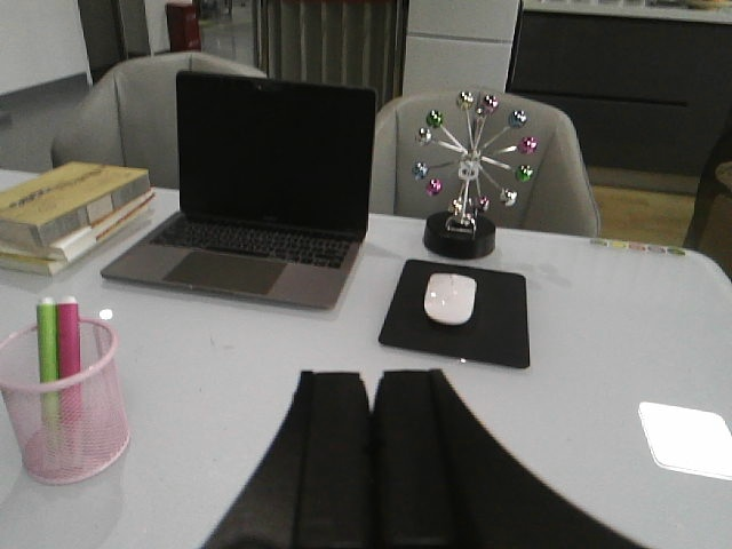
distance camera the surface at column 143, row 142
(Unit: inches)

49.1

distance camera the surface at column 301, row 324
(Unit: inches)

25.5

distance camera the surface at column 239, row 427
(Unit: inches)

19.8

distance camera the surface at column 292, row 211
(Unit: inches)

33.8

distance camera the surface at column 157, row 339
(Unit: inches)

24.2

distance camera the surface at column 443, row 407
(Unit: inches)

3.9

